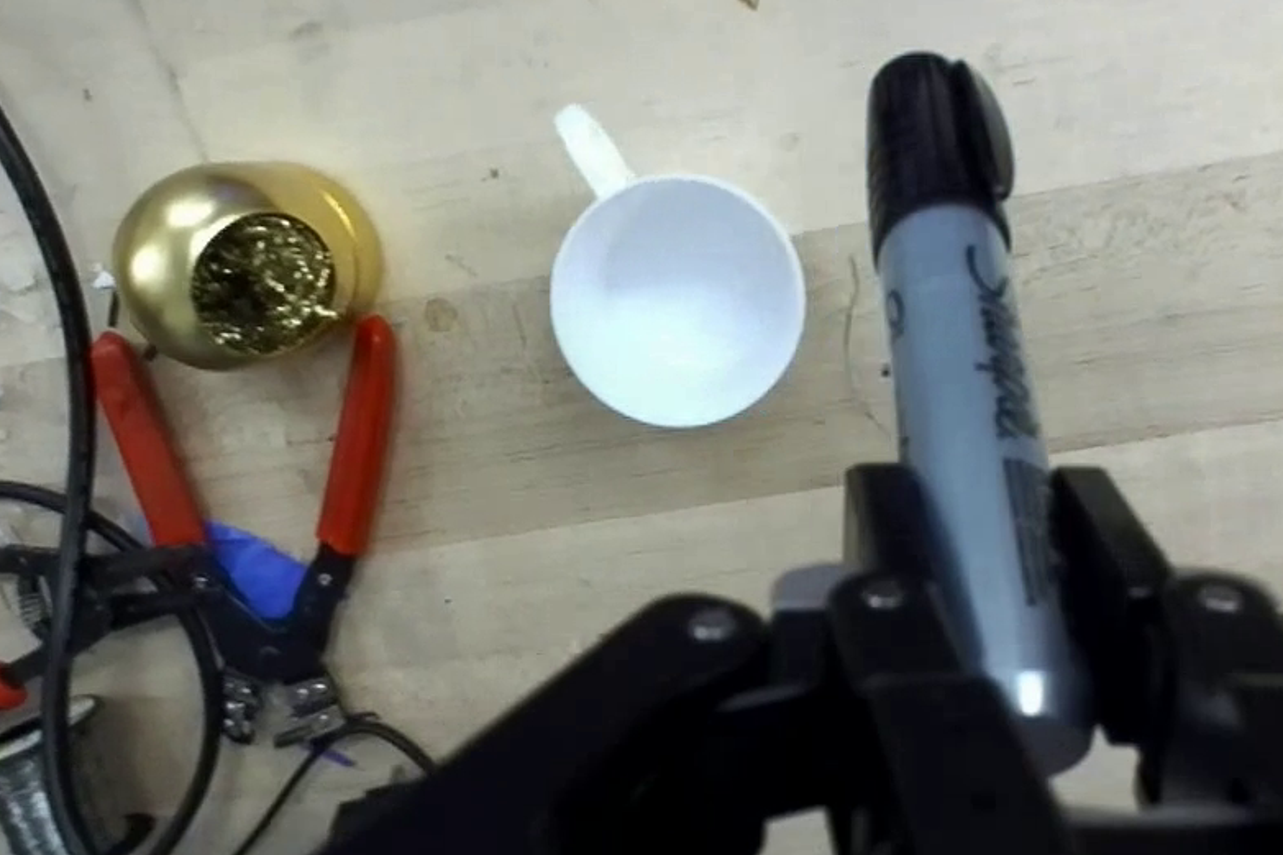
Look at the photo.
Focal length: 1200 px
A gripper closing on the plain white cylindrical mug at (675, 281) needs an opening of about 7.3 centimeters.
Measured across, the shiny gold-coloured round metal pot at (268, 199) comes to 8.2 centimeters.
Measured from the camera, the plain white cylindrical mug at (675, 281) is 36.3 centimeters away.
